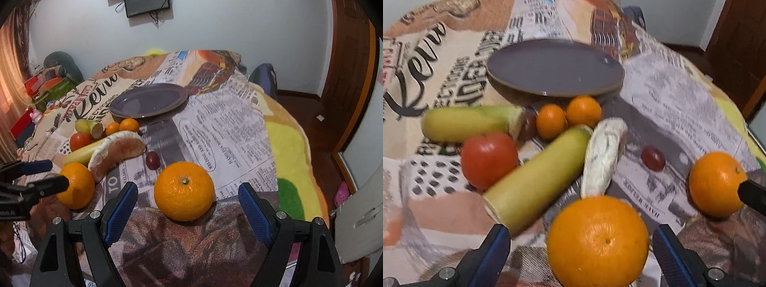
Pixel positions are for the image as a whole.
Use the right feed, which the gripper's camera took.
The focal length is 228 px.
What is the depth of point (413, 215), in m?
0.144
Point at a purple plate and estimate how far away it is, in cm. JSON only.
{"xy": [556, 71], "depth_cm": 30.8}
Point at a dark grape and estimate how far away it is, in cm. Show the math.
Location: (653, 157)
Opposite edges: (642, 152), (665, 164)
Span in the image = √((665 − 642)² + (164 − 152)²) = 26 px
Actual span ≈ 2.7 cm
Distance from the camera = focal length × actual span / span in the image = 228 × 2.7 / 26 = 23.7 cm
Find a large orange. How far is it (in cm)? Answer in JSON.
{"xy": [598, 246], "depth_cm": 11.8}
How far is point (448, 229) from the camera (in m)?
0.147
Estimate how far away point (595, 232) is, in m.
0.122
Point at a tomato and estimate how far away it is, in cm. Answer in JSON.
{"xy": [489, 159], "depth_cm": 16.2}
